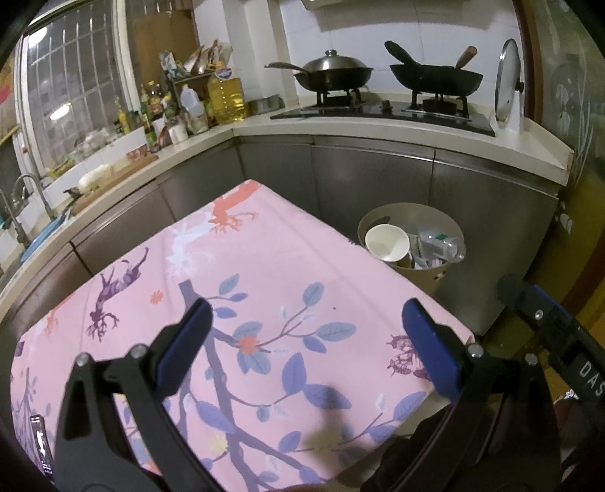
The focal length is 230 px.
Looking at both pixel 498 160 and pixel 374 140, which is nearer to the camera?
pixel 498 160

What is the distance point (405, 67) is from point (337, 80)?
0.855 ft

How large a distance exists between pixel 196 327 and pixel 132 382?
4.3 cm

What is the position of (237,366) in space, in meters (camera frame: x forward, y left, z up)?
(0.240, 0.081, -0.151)

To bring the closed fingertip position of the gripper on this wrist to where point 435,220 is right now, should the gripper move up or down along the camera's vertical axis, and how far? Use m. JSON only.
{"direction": "up", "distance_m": 0.076}

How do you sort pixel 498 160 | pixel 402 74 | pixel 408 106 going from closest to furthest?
pixel 498 160, pixel 402 74, pixel 408 106

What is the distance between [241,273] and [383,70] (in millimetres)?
1038

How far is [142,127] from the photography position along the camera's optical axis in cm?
90.1

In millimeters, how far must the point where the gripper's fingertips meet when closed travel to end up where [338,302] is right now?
173

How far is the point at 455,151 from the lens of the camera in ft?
1.441

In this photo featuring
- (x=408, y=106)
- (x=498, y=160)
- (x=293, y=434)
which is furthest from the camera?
(x=408, y=106)

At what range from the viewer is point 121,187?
0.554 metres

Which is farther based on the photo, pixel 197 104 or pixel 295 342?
pixel 197 104

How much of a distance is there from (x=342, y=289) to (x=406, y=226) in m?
0.286

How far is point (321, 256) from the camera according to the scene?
35.5cm

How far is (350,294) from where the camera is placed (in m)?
0.299

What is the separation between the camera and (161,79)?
0.868m

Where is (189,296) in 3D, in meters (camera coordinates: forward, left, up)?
(0.330, 0.185, -0.090)

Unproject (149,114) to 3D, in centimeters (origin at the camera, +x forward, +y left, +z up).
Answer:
(91.8, 85.1, 68.0)

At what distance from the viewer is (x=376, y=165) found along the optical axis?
23.39 inches

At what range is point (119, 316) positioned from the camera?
307 millimetres

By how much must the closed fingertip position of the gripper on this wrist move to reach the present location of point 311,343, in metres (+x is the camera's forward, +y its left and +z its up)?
(0.125, -0.006, -0.087)

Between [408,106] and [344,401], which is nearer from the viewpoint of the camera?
[344,401]

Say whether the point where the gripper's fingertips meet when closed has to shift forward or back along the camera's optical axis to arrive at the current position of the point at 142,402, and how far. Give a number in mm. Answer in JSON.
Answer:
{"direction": "back", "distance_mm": 87}

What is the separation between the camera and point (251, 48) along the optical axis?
96.5 centimetres

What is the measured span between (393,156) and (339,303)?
43.4 cm

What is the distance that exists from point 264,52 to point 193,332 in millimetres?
1389
